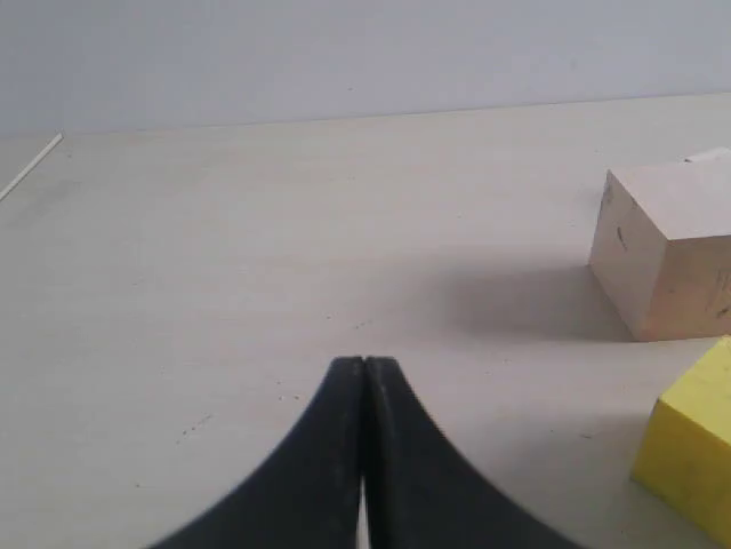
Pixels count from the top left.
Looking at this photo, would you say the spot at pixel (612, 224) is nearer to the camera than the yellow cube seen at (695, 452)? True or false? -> false
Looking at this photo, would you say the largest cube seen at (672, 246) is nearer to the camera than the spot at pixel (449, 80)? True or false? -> true
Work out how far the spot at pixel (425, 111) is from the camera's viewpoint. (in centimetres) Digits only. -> 66.9
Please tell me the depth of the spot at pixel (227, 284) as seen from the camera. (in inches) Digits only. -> 16.9
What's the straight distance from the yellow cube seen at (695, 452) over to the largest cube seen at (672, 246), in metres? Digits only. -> 0.113
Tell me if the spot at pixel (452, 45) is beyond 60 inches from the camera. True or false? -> false
